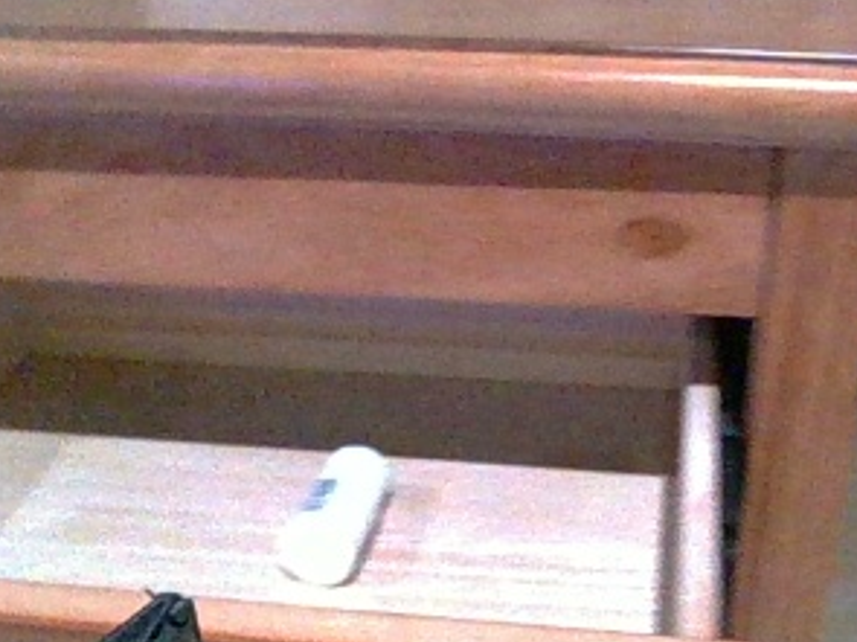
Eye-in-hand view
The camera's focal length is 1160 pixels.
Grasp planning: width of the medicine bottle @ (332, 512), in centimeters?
Approximately 3.3 cm
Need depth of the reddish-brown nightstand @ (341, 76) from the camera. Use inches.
Approximately 14.1 in
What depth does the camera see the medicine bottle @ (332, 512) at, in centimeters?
Approximately 46.0 cm
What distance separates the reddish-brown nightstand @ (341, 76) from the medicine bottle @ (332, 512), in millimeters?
Approximately 181 mm
